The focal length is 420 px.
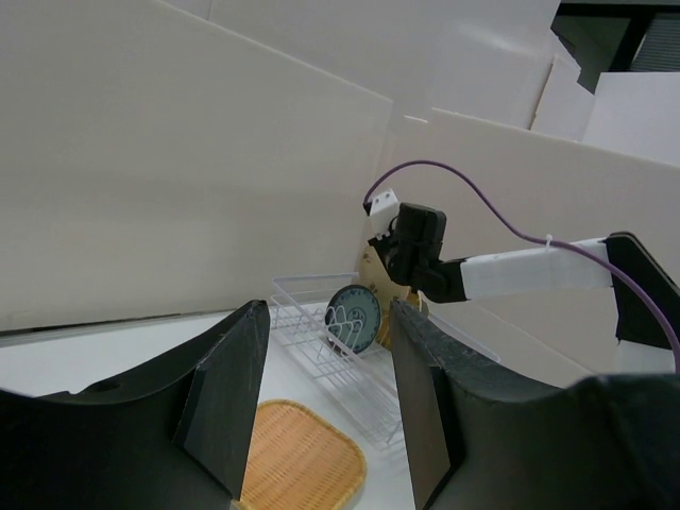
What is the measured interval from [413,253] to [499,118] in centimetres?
106.4

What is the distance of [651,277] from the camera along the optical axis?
43.7 centimetres

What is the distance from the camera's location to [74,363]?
2.135 feet

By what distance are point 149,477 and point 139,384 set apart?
0.054 feet

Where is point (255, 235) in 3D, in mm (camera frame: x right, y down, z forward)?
(-198, -58, 941)

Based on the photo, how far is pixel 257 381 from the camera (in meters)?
0.130

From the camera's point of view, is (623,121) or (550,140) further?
(623,121)

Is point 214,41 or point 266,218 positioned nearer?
point 214,41

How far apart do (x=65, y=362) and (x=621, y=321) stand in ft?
2.547

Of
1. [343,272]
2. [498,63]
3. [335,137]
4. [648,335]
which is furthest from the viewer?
[498,63]

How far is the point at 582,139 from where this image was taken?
78.21 inches

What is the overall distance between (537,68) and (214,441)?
5.753 feet

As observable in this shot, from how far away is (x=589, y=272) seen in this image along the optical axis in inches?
18.71

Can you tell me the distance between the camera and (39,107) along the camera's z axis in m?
0.594

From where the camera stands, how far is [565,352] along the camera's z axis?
829 mm

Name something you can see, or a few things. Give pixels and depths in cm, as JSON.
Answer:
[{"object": "tan woven plate", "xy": [298, 462], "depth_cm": 57.6}, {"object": "dish rack", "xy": [319, 356], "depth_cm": 85.9}, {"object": "teal-blue plate", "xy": [353, 317], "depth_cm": 89.2}]

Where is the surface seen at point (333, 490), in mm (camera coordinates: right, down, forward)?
(-13, 303, 546)

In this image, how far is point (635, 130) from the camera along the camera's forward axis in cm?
181.6
